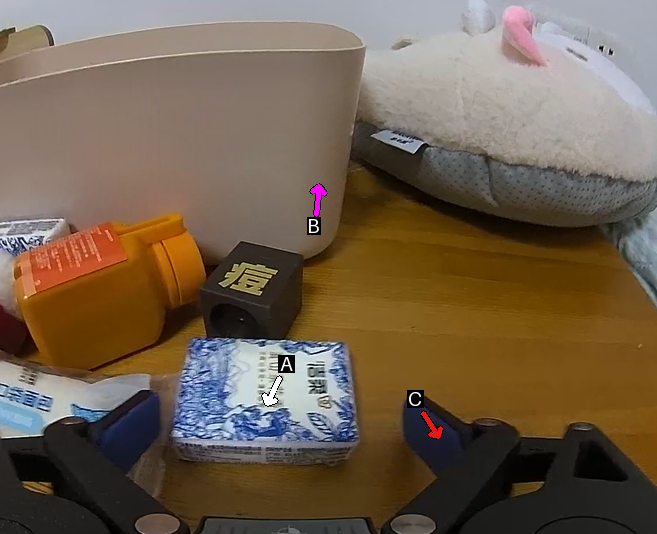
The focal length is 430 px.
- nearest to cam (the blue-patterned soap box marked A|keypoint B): blue-patterned soap box marked A
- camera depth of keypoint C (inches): 4.2
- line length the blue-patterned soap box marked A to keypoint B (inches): 4.4
